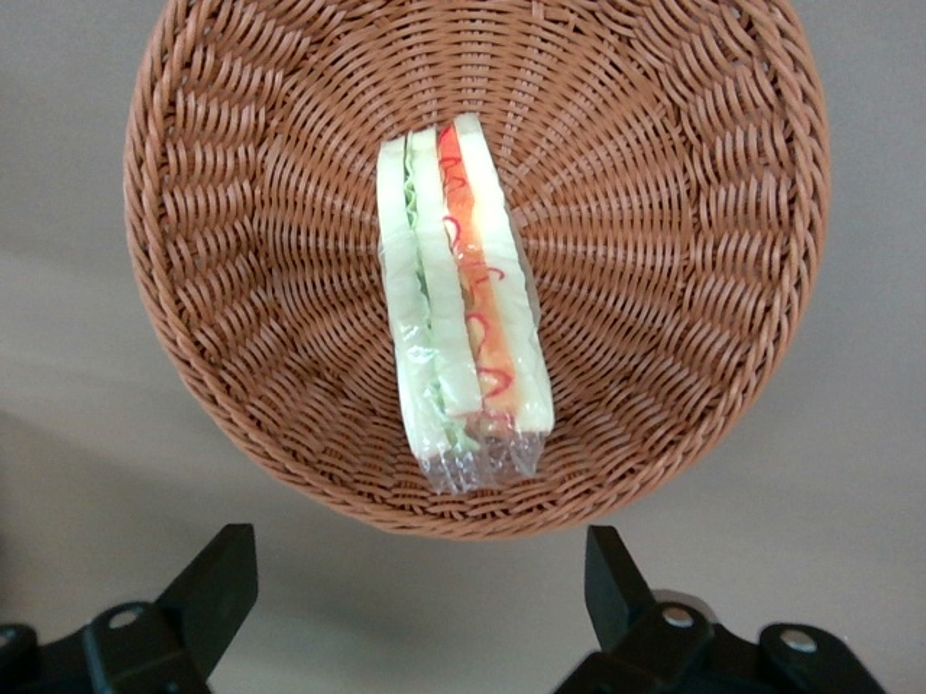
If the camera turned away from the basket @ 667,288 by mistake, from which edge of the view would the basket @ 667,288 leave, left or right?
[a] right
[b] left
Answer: a
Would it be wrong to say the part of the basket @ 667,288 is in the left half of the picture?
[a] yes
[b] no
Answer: a
